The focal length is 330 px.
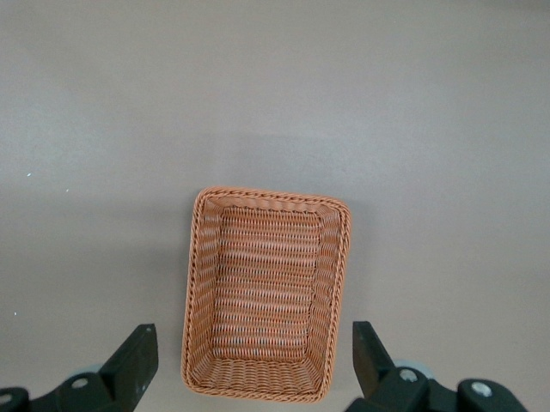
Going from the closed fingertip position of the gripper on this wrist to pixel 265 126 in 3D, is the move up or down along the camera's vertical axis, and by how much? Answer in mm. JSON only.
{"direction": "up", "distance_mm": 195}

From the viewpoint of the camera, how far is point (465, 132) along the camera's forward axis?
1.822 ft

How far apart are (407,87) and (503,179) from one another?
0.228 meters

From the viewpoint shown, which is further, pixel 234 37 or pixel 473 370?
pixel 473 370

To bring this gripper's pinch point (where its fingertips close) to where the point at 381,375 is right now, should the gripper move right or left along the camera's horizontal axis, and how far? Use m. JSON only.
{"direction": "right", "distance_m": 0.046}

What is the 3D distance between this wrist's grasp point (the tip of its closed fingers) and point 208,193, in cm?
37.1

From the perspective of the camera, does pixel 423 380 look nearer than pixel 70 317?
Yes

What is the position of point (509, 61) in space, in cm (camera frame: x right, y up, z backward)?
(38.4, 24.2, -54.5)

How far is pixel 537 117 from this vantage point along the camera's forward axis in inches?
21.75

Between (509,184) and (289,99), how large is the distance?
0.402 m

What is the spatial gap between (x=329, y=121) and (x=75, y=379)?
0.515 m

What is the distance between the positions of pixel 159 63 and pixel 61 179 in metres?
0.258

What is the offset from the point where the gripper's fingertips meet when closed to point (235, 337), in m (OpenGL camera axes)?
(-0.062, -0.168, -0.414)

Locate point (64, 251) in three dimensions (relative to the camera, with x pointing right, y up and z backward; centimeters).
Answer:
(-36.9, -7.8, -57.4)

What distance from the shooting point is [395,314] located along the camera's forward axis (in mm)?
581

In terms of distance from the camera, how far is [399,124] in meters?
0.555

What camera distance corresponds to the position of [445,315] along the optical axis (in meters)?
0.581

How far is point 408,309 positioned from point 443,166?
0.254 metres

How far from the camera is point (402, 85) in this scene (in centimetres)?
54.9

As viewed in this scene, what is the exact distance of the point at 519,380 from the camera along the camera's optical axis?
58.9 cm

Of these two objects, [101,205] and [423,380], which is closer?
[423,380]

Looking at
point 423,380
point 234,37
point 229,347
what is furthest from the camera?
point 229,347

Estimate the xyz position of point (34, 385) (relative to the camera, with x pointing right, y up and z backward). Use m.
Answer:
(-0.428, -0.316, -0.583)

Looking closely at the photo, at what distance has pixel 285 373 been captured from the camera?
56.1 centimetres

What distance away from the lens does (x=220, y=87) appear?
549mm

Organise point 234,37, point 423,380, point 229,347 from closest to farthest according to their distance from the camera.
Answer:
point 423,380
point 234,37
point 229,347

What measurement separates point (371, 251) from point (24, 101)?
0.638 metres
